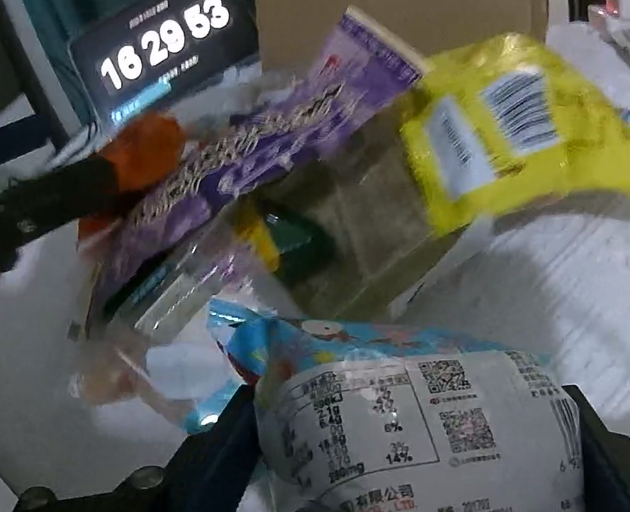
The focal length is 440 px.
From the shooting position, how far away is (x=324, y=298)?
173 mm

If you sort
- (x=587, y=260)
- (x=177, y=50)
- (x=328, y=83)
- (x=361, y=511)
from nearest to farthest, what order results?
(x=361, y=511), (x=587, y=260), (x=328, y=83), (x=177, y=50)

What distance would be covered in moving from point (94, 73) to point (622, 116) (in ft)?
1.946

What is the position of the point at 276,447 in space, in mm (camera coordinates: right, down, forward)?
(-10, 42, 90)

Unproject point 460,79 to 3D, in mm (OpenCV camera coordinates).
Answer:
(58, -75, 165)

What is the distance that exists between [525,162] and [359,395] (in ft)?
0.340

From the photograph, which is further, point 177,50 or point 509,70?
point 177,50

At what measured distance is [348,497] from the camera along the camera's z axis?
0.234 ft

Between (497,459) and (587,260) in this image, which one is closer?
(497,459)

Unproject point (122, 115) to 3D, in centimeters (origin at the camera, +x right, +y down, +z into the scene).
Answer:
(-26.1, -18.1, 51.8)

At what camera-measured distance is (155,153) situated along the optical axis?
255mm

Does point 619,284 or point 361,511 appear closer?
point 361,511

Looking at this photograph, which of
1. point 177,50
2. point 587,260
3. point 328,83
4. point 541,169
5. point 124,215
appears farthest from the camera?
point 177,50

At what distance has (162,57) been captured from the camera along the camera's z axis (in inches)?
20.50

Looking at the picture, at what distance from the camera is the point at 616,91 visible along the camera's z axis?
263mm

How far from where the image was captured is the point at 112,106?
1.685ft

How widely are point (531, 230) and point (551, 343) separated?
2.65 inches

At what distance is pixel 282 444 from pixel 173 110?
0.524m

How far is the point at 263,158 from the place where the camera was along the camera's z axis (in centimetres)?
18.0

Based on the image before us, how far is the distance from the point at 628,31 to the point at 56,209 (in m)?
0.465

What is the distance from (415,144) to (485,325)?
0.267ft

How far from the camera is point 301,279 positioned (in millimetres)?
185

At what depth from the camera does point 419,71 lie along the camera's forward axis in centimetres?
15.1
